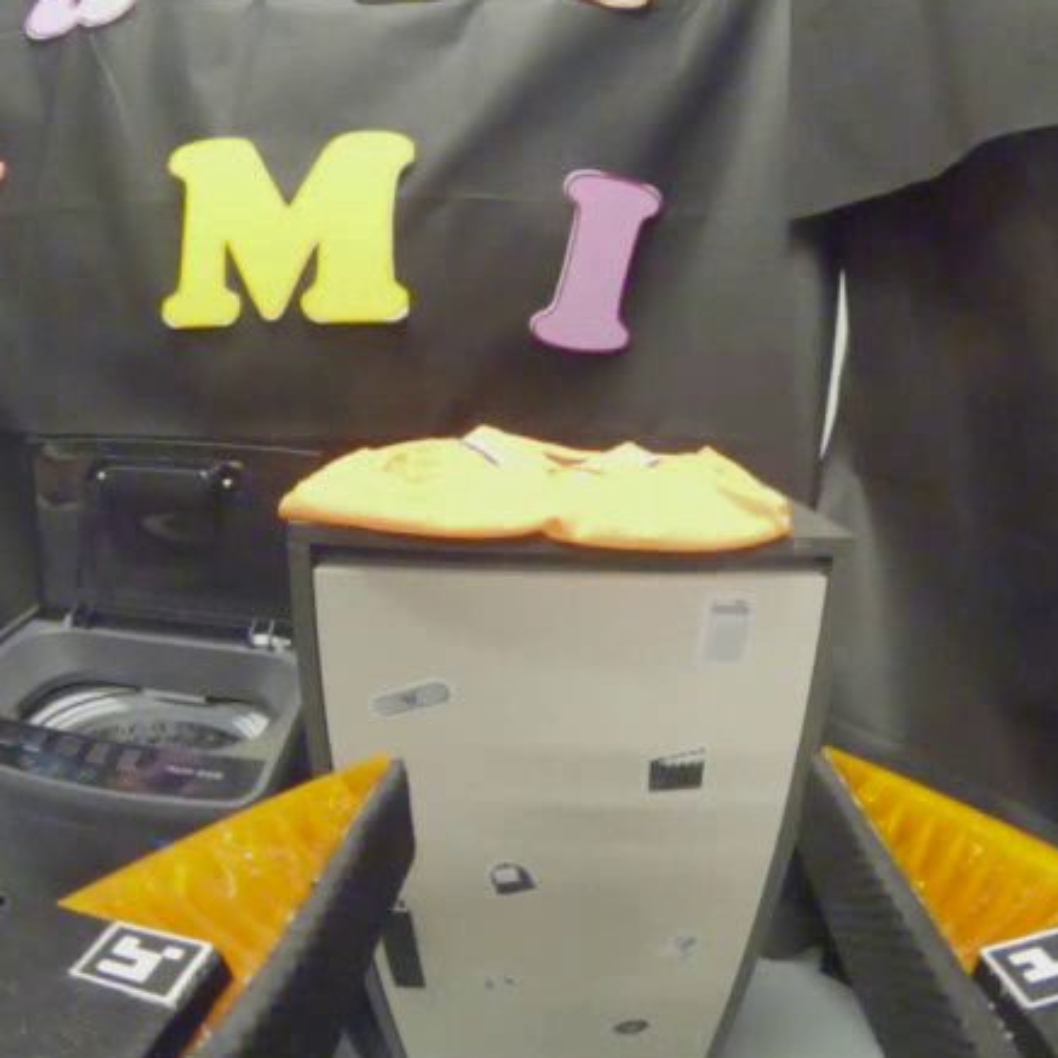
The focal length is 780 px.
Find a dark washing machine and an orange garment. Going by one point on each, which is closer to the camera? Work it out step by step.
Dark washing machine: at (110, 722), depth ≈ 65.4 cm
Orange garment: at (572, 492), depth ≈ 56.0 cm
Comparison: 56.0 < 65.4
Closer to the camera: orange garment
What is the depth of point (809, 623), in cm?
51.7
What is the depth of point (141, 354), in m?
0.952
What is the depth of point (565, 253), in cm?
107.5
